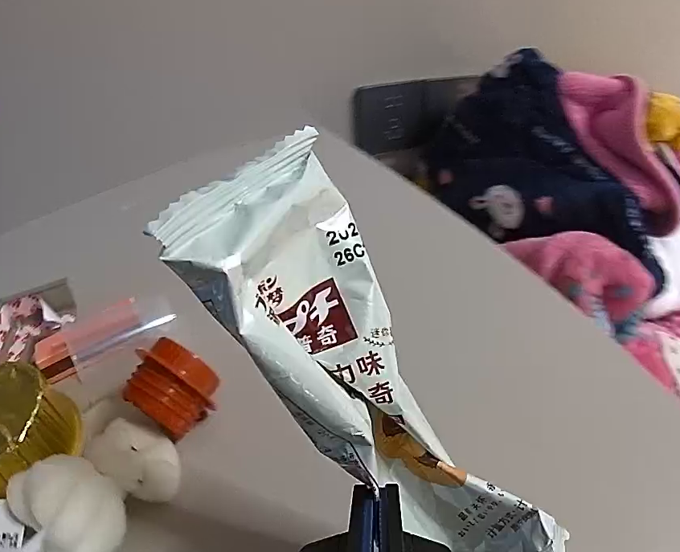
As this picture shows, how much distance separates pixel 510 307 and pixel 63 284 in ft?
0.88

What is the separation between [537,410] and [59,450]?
22.6 centimetres

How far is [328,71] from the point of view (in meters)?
0.49

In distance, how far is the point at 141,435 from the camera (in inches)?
7.38

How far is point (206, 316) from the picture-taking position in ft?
0.93

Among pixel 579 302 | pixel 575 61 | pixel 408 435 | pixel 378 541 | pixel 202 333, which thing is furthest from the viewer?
pixel 575 61

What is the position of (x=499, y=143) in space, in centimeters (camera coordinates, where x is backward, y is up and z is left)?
(-46.5, 13.8, -15.5)

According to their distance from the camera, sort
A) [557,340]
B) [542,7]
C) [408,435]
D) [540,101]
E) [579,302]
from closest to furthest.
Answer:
1. [408,435]
2. [557,340]
3. [579,302]
4. [540,101]
5. [542,7]

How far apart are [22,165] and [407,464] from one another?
1.483ft

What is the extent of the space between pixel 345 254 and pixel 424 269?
20.0cm

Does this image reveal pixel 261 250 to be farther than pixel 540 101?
No

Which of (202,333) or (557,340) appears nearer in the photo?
(557,340)

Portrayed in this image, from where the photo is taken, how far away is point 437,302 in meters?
0.28

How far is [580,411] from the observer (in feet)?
0.68

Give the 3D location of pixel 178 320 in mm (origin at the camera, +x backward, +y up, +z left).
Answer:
(-282, -23, 96)

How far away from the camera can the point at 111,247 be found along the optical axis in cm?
36.0

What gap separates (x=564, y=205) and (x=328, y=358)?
0.38 m

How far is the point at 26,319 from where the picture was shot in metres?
0.26

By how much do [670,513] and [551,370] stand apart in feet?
0.31

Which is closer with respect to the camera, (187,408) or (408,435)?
(408,435)

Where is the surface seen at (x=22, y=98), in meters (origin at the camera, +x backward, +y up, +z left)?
(-0.361, 0.177, 0.286)

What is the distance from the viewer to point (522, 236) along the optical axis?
43.5 cm

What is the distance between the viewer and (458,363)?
0.24 metres
